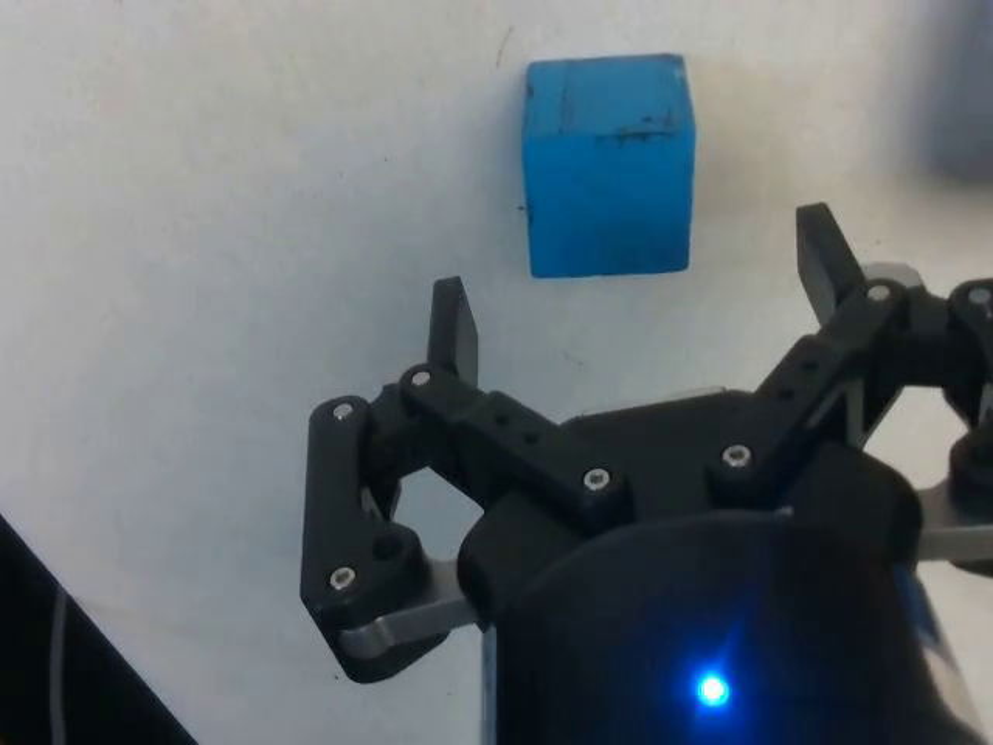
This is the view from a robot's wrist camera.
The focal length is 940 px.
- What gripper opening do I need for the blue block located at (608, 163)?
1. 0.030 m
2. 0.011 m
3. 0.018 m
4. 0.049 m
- 4
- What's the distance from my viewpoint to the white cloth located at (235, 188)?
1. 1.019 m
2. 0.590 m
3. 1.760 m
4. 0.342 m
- 4
